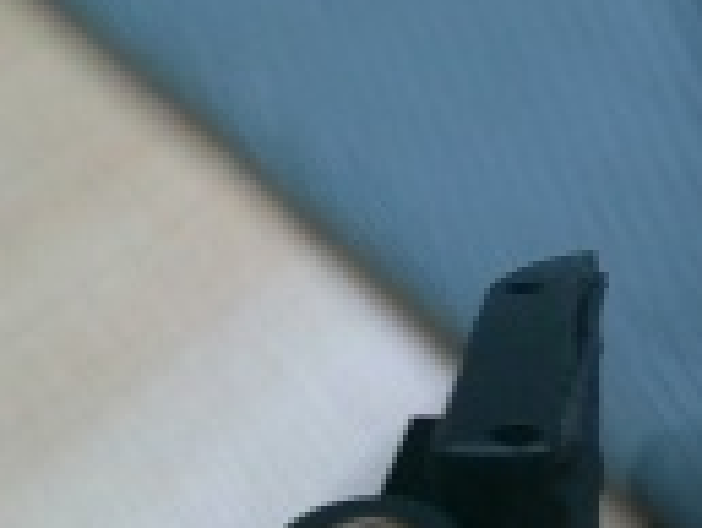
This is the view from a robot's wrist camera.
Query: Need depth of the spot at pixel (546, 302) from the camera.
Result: 0.090 m
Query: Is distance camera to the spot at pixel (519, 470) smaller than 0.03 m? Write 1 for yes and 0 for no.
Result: 0
